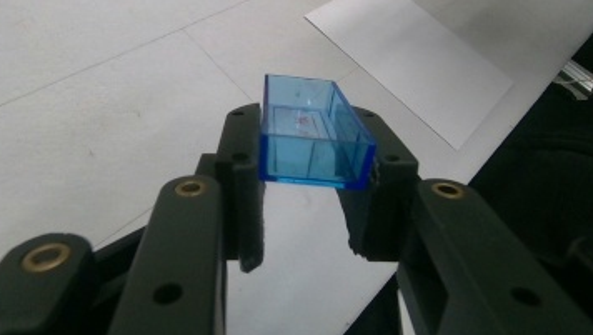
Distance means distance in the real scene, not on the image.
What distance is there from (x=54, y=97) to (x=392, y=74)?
0.719 ft

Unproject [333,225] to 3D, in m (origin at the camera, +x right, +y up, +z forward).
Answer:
(0.020, -0.032, 0.198)

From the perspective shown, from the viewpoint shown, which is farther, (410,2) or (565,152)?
(410,2)

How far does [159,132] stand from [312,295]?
118 mm

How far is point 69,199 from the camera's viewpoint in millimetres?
164

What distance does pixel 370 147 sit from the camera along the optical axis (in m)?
0.087

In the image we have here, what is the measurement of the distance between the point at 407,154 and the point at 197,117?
0.144 meters

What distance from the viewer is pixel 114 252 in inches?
2.78

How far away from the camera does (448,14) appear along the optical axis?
327 millimetres

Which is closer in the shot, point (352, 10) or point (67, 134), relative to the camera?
point (67, 134)

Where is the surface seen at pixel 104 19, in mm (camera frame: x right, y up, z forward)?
(-122, 94, 220)

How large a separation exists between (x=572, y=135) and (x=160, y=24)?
0.315 m

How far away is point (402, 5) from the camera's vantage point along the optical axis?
314 millimetres

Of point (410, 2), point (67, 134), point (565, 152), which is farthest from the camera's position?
point (410, 2)

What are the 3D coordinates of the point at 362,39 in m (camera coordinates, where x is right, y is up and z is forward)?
(0.050, 0.098, 0.279)

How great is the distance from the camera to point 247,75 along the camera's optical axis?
23.1 centimetres

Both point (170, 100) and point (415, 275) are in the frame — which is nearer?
point (415, 275)

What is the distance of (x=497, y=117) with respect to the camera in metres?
0.280

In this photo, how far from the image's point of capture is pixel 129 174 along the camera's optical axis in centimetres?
17.8

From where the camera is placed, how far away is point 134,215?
16.9cm

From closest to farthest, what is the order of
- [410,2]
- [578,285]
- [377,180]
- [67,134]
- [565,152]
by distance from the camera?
[578,285]
[377,180]
[67,134]
[565,152]
[410,2]

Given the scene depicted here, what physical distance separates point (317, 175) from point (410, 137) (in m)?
0.170
